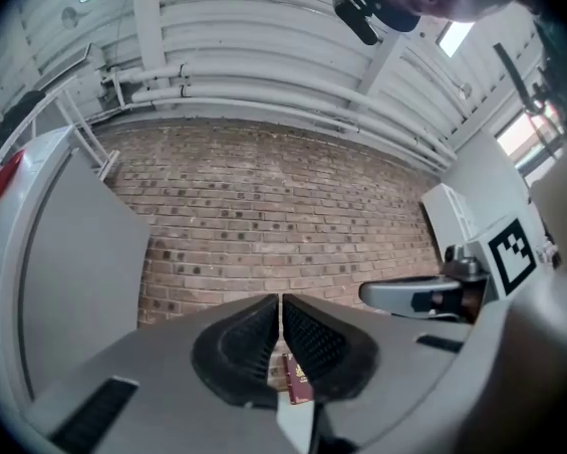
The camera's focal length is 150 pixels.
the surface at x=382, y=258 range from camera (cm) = 89.8
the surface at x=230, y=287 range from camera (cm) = 64.2
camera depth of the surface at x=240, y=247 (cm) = 71.9
